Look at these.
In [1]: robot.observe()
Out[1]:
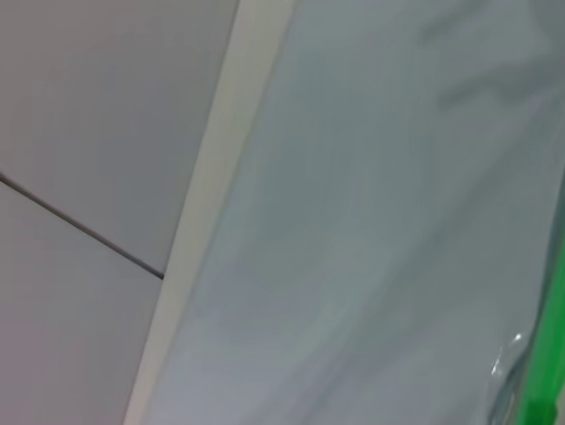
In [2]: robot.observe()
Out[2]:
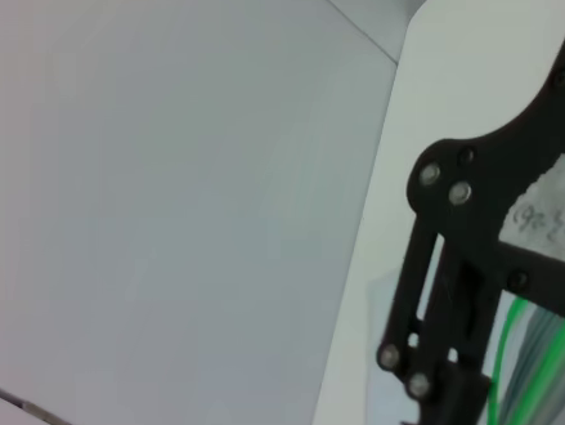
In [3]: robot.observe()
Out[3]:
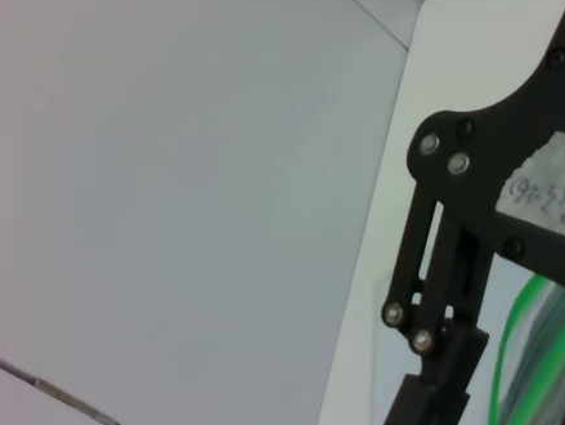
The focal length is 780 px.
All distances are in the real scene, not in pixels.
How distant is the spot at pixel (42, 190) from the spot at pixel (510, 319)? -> 9.5 inches
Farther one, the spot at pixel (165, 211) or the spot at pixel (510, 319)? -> the spot at pixel (165, 211)
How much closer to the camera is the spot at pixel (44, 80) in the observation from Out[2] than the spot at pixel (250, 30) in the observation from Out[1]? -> 4.6 inches
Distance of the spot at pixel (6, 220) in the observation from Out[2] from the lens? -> 15.1 inches
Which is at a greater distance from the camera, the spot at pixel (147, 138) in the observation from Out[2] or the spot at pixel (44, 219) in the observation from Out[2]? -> the spot at pixel (147, 138) in the observation from Out[2]
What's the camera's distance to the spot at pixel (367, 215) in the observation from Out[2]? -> 22.3 inches
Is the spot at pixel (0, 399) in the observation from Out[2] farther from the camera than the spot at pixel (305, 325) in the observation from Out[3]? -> no
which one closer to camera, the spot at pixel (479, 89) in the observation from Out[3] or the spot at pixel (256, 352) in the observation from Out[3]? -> the spot at pixel (256, 352) in the observation from Out[3]
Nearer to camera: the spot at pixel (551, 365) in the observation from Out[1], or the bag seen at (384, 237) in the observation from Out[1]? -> the spot at pixel (551, 365) in the observation from Out[1]
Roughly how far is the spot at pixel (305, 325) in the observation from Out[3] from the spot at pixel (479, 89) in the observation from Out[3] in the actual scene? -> 7.8 inches
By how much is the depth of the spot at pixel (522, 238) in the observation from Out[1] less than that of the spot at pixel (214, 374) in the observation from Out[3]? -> 4.2 inches
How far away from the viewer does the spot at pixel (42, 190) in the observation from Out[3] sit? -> 15.7 inches
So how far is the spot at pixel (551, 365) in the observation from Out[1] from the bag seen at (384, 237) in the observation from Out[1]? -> 4.1 inches
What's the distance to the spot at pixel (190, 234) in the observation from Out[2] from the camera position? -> 18.0 inches
